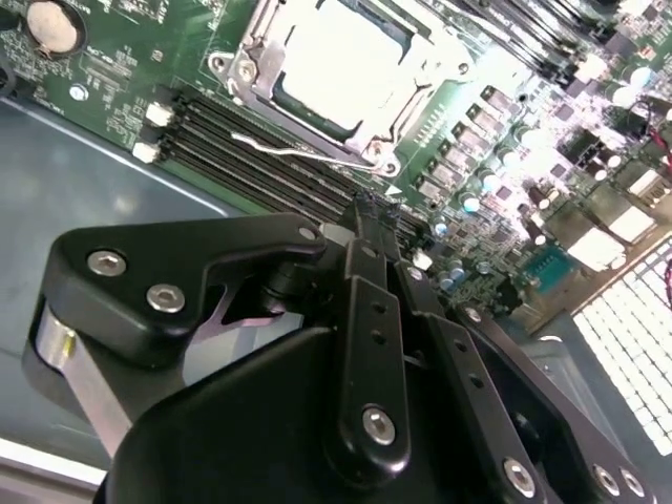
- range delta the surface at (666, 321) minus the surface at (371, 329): 3.5 inches
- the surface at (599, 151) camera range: 7.6 inches
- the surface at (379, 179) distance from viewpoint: 8.4 inches
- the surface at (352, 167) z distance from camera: 8.3 inches
